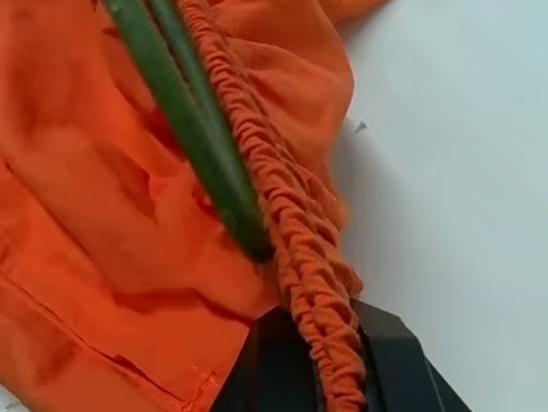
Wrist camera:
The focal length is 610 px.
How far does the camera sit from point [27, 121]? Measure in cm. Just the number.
17.6

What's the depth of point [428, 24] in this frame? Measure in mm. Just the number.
254

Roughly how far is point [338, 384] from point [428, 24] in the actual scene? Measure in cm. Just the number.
21.5

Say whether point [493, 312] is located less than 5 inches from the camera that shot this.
No.

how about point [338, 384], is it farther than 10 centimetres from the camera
No.

